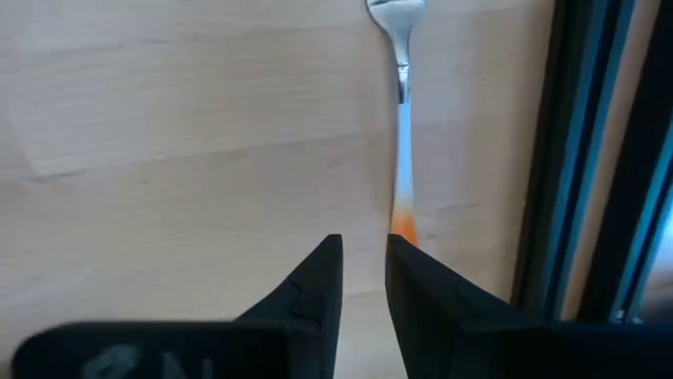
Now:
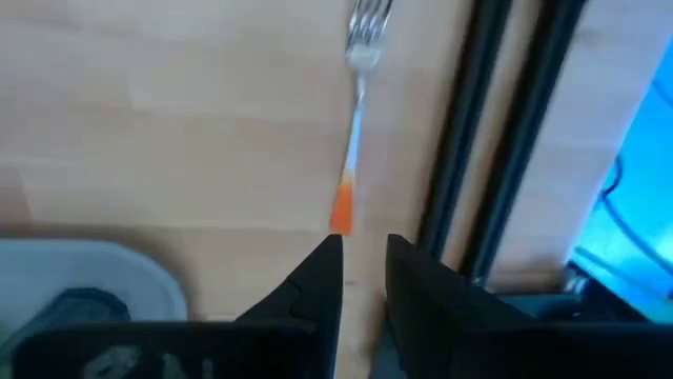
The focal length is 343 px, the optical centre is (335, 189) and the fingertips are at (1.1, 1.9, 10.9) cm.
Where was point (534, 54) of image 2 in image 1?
out of view
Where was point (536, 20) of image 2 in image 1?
out of view
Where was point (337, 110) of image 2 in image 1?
[368, 102]
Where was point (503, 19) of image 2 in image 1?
out of view
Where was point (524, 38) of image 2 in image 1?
out of view
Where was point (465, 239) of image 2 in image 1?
[590, 255]
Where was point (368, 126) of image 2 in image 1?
[422, 120]
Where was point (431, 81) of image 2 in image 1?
[516, 21]
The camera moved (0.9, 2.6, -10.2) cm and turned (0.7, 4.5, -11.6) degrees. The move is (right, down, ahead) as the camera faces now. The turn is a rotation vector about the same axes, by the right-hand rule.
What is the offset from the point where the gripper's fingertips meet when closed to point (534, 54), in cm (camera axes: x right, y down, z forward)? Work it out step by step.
In image 1: out of view, so can't triangulate
Estimated depth ≈ 25.2 cm
Right of the camera ≈ 14.8 cm
Down from the camera ≈ -10.1 cm
From the fingertips = (right, down, depth) − fingertips = (14.8, -10.1, 25.2) − (1.1, 1.9, 10.9) = (13.7, -12.0, 14.3) cm
Between the fingers? no
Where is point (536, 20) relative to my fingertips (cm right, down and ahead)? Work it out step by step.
In image 1: out of view, so can't triangulate
Estimated depth ≈ 24.3 cm
Right of the camera ≈ 14.5 cm
Down from the camera ≈ -12.1 cm
From the fingertips = (right, down, depth) − fingertips = (14.5, -12.1, 24.3) − (1.1, 1.9, 10.9) = (13.4, -14.0, 13.4) cm
Between the fingers? no
